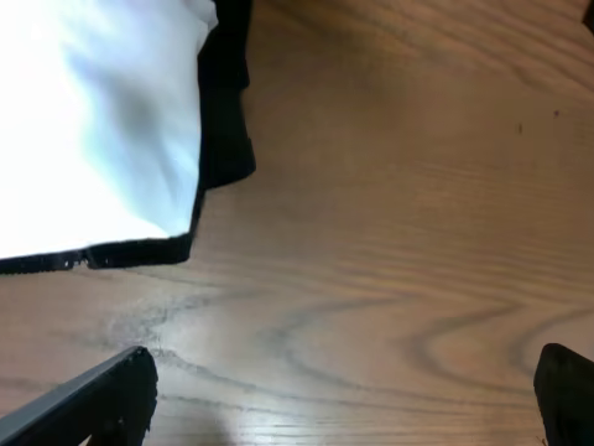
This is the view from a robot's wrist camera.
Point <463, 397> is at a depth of 32.1 centimeters.
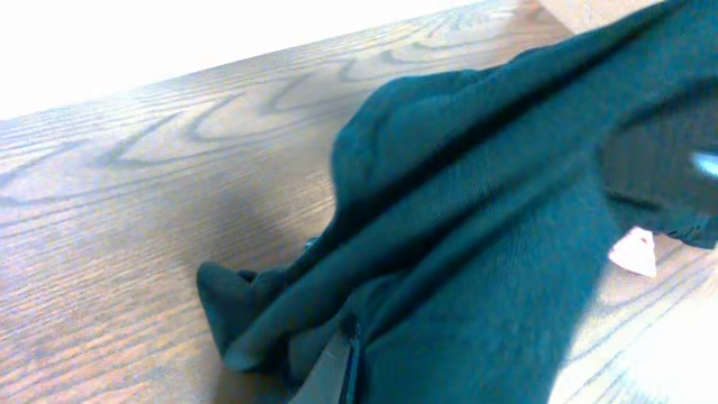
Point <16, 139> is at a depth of 40.3 centimeters.
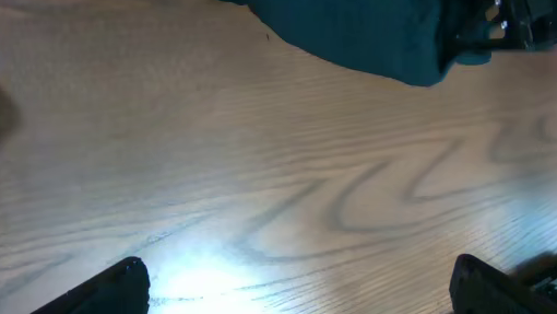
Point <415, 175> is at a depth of 39.2 centimeters.
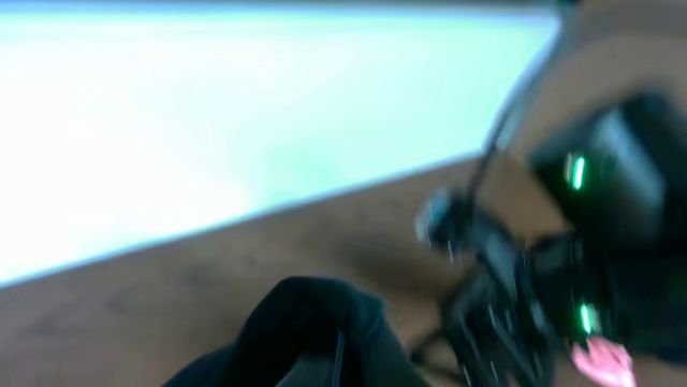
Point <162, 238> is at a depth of 61.7 centimeters.
